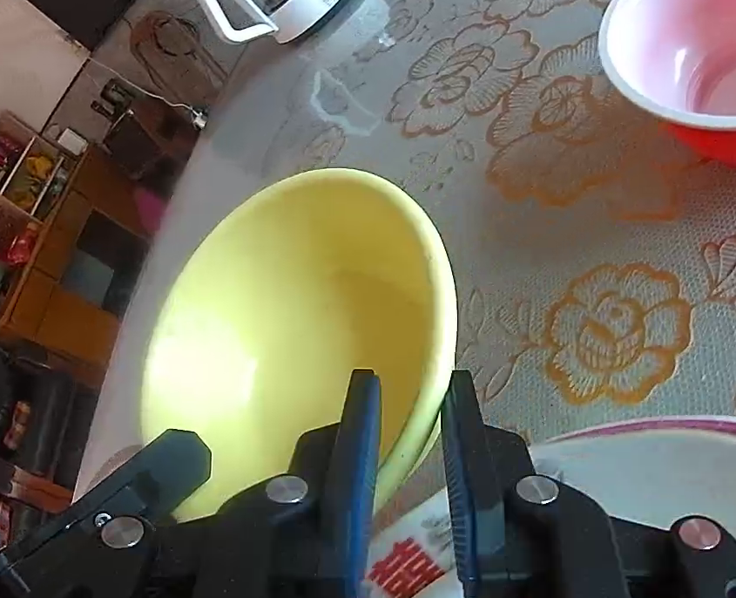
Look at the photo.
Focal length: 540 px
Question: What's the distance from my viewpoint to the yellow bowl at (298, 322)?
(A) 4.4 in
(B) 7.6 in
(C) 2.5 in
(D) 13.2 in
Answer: (B)

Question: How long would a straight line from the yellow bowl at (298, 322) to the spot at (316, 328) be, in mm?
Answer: 8 mm

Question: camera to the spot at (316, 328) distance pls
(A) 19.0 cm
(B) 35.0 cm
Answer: (A)

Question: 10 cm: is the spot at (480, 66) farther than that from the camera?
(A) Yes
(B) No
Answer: (A)

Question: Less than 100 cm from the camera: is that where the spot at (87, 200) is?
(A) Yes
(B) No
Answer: (B)

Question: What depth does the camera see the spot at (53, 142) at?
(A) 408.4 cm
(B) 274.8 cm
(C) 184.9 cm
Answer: (B)

